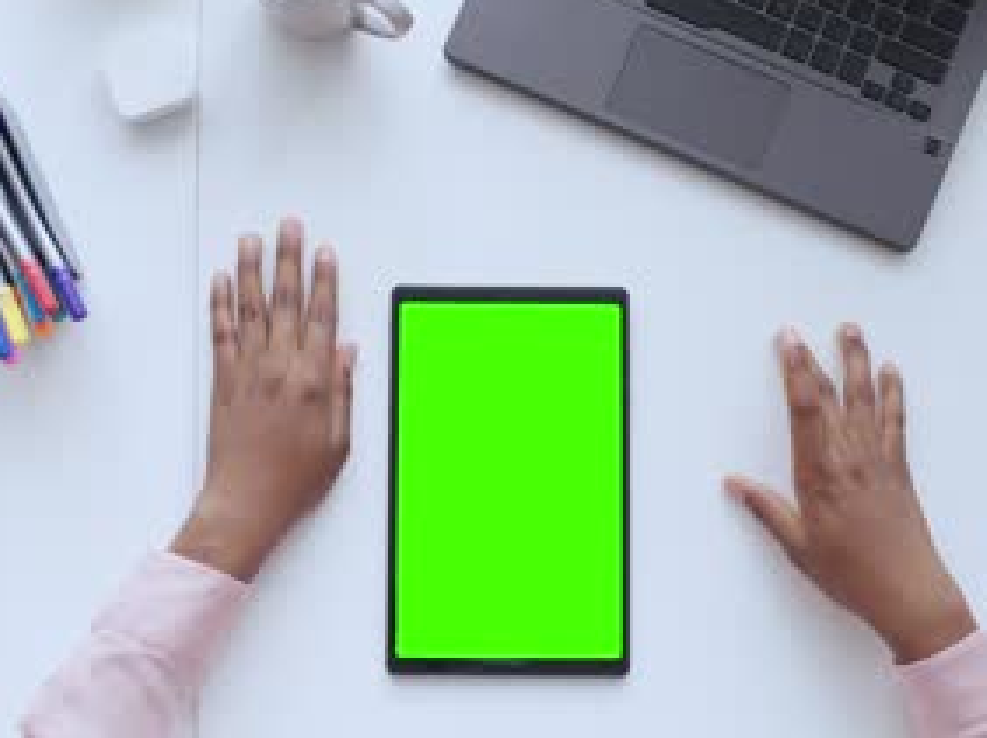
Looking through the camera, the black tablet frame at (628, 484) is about 148 centimetres away.
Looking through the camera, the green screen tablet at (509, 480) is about 147 centimetres away.
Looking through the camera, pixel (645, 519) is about 148 centimetres away.
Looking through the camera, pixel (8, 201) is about 146 centimetres away.
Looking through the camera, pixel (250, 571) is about 145 centimetres away.
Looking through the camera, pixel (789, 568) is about 148 centimetres away.
